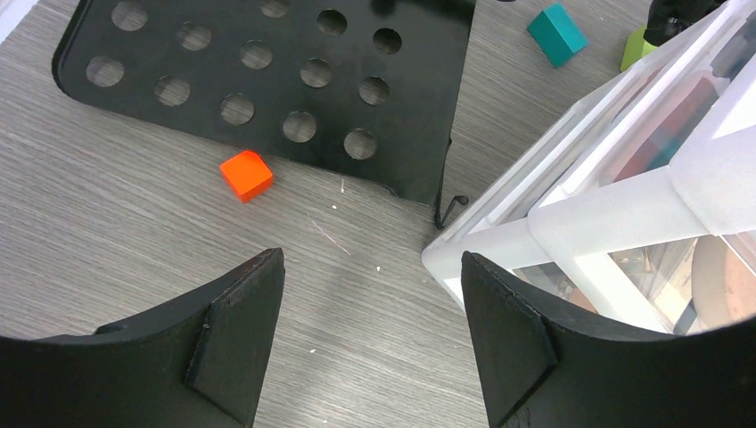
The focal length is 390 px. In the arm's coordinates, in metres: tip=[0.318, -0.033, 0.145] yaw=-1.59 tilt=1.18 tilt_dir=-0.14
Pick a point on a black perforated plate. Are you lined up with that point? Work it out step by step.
Black perforated plate: pixel (156, 57)
Going straight down, the gripper lands at: (322, 293)
Error right in the picture ~ -0.121 m
Error up in the picture ~ 0.149 m
Picture right, in the arm's axes = (cos(yaw), sin(yaw)) = (cos(-1.59), sin(-1.59)) = (-0.019, -1.000)
Picture up, in the arm's axes = (-sin(yaw), cos(yaw)) = (1.000, -0.019)
Move = error right * picture right + error up * picture up = -0.121 * (-0.019, -1.000) + 0.149 * (1.000, -0.019) = (0.151, 0.118) m
Goal = tip + move = (0.318, -0.033) + (0.151, 0.118) = (0.469, 0.085) m
Length of the move = sqrt(0.151**2 + 0.118**2) = 0.192 m
Lined up (within 0.02 m)? 0.192 >= 0.02, so no
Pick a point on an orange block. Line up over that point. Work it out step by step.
Orange block: pixel (245, 171)
Going straight down, the gripper lands at: (322, 293)
Error right in the picture ~ -0.056 m
Error up in the picture ~ 0.073 m
Picture right, in the arm's axes = (cos(yaw), sin(yaw)) = (cos(-1.59), sin(-1.59)) = (-0.019, -1.000)
Picture up, in the arm's axes = (-sin(yaw), cos(yaw)) = (1.000, -0.019)
Move = error right * picture right + error up * picture up = -0.056 * (-0.019, -1.000) + 0.073 * (1.000, -0.019) = (0.074, 0.055) m
Goal = tip + move = (0.318, -0.033) + (0.074, 0.055) = (0.392, 0.022) m
Length of the move = sqrt(0.074**2 + 0.055**2) = 0.092 m
Lined up before moving (within 0.02 m)? 0.092 >= 0.02, so no
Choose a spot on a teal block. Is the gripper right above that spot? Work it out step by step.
Teal block: pixel (554, 31)
Going straight down, the gripper lands at: (322, 293)
Error right in the picture ~ 0.198 m
Error up in the picture ~ 0.239 m
Picture right, in the arm's axes = (cos(yaw), sin(yaw)) = (cos(-1.59), sin(-1.59)) = (-0.019, -1.000)
Picture up, in the arm's axes = (-sin(yaw), cos(yaw)) = (1.000, -0.019)
Move = error right * picture right + error up * picture up = 0.198 * (-0.019, -1.000) + 0.239 * (1.000, -0.019) = (0.235, -0.203) m
Goal = tip + move = (0.318, -0.033) + (0.235, -0.203) = (0.553, -0.236) m
Length of the move = sqrt(0.235**2 + (-0.203)**2) = 0.311 m
Lined up (within 0.02 m)? 0.311 >= 0.02, so no
